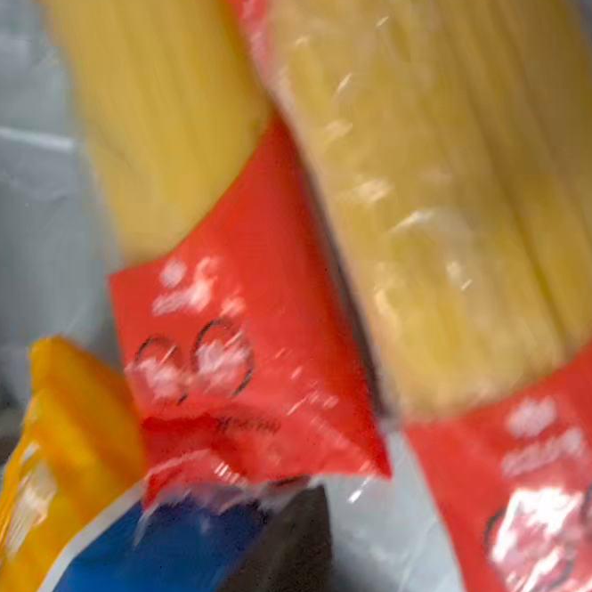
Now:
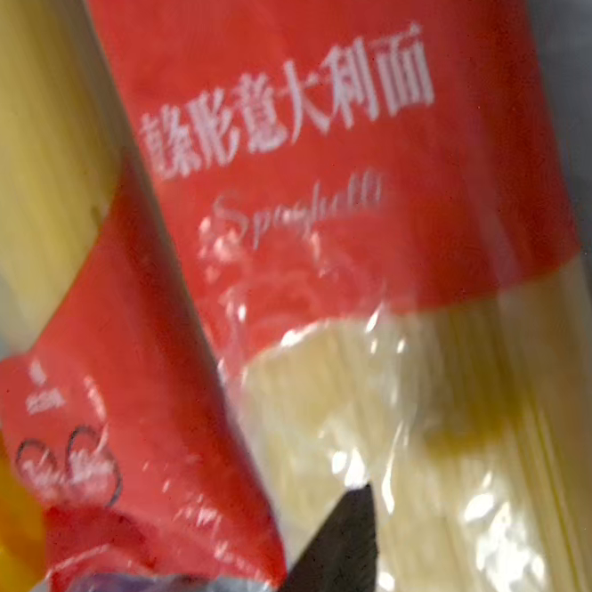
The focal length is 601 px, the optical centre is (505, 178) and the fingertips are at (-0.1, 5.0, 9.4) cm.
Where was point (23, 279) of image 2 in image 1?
[176, 183]
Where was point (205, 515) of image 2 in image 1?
[329, 401]
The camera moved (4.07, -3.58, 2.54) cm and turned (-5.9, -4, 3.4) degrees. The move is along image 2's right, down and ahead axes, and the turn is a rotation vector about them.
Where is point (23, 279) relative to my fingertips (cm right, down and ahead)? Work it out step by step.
Match in image 1: (176, 183)
Lens distortion: small
Corrected for the turn = (176, 183) rotated by (5.9, 4, -3.4) degrees = (227, 140)
Shift in x = 227 - 23 = 204 px
Pixels from centre = 227 - 505 = -278 px
Depth = (focal length * move right - pixels from centre * move ahead) / shift = (601 * 4.07 - (-278) * 2.54) / 204 = (2446.07 - (-706.12)) / 204 = 3152.19 / 204 = 15.5 cm
Right of the camera ≈ -12.6 cm
Down from the camera ≈ 2.5 cm
Offset = (right, down, depth) - fingertips = (-12.6, 2.5, 15.5) - (-0.1, 5.0, 9.4) = (-12.5, -2.5, 6.1) cm
Would closing now pinch that exact spot? no
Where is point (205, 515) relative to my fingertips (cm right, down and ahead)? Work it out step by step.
Match in image 1: (329, 401)
Lens distortion: small
Corrected for the turn = (329, 401) rotated by (5.9, 4, -3.4) degrees = (390, 338)
Shift in x = 390 - 205 = 185 px
Pixels from centre = 390 - 505 = -115 px
Depth = (focal length * move right - pixels from centre * move ahead) / shift = (601 * 4.07 - (-115) * 2.54) / 185 = (2446.07 - (-292.1)) / 185 = 2738.17 / 185 = 14.8 cm
Right of the camera ≈ -7.5 cm
Down from the camera ≈ 7.9 cm
Offset = (right, down, depth) - fingertips = (-7.5, 7.9, 14.8) - (-0.1, 5.0, 9.4) = (-7.4, 2.9, 5.4) cm
Would closing now pinch that exact spot? no
